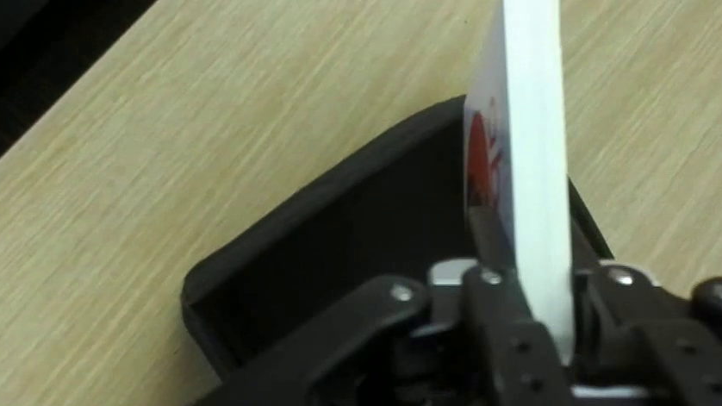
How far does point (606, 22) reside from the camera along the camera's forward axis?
0.354 metres

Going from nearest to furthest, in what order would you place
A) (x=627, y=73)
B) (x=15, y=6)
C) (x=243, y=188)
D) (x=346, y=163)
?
1. (x=346, y=163)
2. (x=243, y=188)
3. (x=627, y=73)
4. (x=15, y=6)

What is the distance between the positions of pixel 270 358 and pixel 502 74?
0.084 m

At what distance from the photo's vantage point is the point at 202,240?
12.12 inches

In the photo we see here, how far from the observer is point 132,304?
0.992ft

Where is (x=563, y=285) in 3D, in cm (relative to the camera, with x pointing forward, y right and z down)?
(13.8, 4.5, 1.8)

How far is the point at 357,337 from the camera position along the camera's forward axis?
0.108m

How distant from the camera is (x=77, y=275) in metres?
0.296

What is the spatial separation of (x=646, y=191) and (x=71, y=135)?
0.309 meters

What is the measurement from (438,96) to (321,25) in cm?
7.0

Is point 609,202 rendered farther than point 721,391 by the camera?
Yes

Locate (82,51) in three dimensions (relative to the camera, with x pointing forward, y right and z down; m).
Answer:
(1.019, -0.435, -0.239)

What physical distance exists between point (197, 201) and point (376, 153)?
0.304 ft

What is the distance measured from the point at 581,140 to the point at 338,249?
0.507 feet

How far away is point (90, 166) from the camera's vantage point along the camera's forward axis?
29.4 cm

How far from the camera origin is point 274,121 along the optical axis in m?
0.312

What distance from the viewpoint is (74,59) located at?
1.018m

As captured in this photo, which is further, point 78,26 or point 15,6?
point 78,26

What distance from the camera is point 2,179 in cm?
28.6

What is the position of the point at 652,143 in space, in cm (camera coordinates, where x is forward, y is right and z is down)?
(36.6, 17.5, -3.6)

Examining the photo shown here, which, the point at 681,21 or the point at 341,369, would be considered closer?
the point at 341,369

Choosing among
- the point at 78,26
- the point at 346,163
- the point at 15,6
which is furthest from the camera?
the point at 78,26

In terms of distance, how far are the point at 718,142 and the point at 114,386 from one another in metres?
0.364
